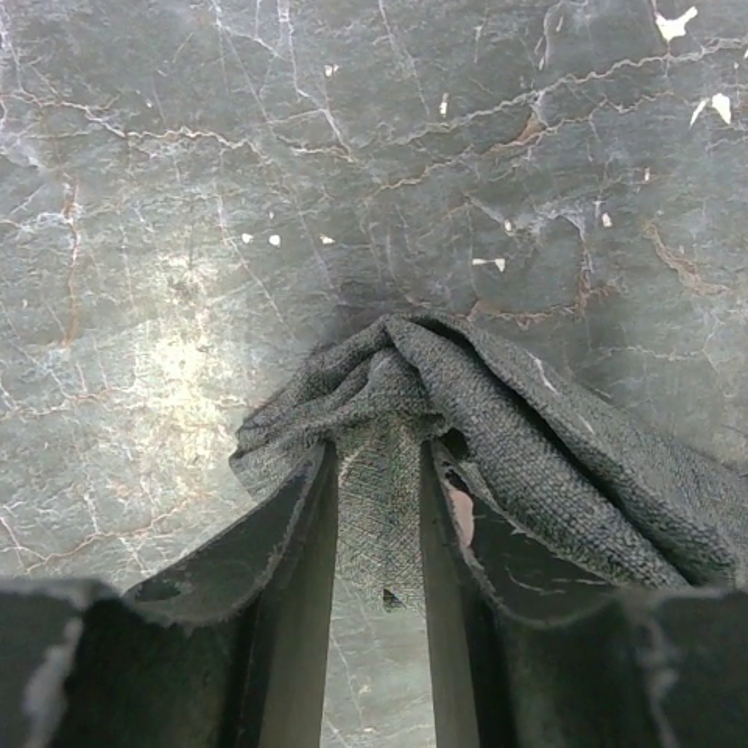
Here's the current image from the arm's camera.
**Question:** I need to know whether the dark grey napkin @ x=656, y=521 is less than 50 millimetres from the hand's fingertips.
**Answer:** no

